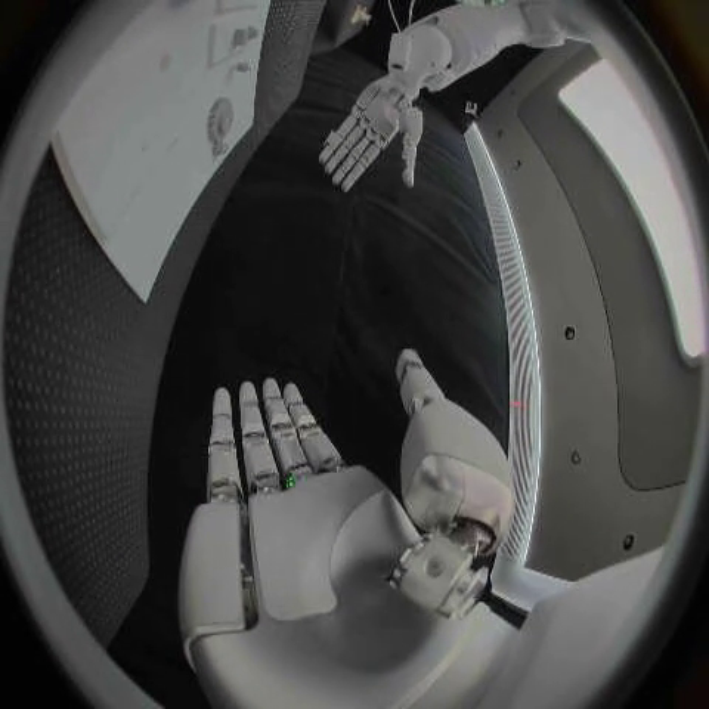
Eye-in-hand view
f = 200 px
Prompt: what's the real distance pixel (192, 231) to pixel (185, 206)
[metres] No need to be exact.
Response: 0.05 metres.

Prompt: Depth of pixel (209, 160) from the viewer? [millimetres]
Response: 211 millimetres.

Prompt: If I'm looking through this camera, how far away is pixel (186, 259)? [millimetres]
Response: 263 millimetres.

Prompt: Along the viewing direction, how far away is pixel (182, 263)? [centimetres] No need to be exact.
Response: 25 centimetres.

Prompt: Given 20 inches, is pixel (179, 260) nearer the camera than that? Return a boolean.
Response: True

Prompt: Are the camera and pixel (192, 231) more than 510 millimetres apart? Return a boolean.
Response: False

